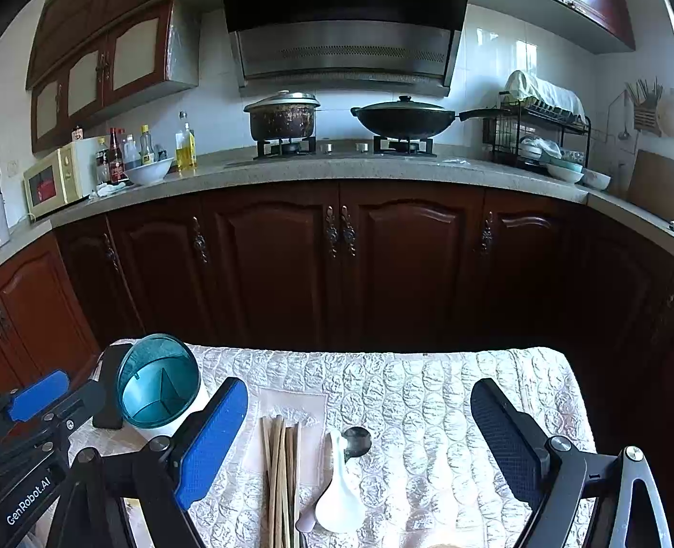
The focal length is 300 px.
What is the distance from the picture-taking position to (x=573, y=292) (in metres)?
0.821

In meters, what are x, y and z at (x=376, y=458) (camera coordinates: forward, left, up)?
(0.314, -0.047, -0.227)

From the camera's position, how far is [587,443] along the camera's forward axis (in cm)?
23.5

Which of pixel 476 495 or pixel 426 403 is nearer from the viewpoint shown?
pixel 476 495

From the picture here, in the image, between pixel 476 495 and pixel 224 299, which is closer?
pixel 476 495

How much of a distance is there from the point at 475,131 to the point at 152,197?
1.295 meters

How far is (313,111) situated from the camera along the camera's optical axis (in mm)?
880

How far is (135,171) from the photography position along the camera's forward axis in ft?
2.482

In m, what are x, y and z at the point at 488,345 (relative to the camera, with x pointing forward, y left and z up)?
(0.966, -0.556, -0.256)

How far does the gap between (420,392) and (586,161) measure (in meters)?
1.306

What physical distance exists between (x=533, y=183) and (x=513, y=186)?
74 mm

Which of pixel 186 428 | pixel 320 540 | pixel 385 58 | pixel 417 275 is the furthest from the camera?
pixel 385 58

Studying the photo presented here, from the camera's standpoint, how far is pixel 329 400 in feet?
1.235

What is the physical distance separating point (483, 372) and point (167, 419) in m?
0.413

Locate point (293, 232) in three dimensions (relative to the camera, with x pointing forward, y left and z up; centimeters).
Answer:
(81.0, 12.0, 11.5)

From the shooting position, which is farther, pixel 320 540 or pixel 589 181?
pixel 589 181

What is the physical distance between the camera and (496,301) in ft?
2.893

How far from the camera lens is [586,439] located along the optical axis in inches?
9.48

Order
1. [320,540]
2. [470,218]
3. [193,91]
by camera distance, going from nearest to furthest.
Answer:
[320,540]
[470,218]
[193,91]

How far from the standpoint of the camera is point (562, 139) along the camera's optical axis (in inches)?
40.97

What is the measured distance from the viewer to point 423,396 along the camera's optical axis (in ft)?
1.196

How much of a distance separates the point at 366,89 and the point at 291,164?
66.7 centimetres

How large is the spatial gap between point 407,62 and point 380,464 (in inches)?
51.04
